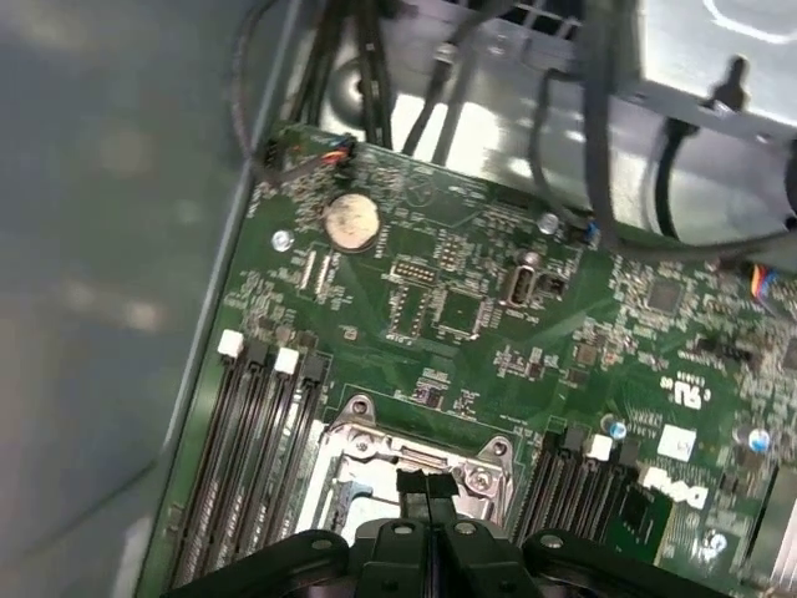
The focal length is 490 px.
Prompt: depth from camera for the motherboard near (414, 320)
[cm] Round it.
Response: 19 centimeters

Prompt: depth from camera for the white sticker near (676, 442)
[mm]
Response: 194 millimeters

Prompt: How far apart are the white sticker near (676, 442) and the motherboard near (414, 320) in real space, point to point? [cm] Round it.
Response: 12 centimeters

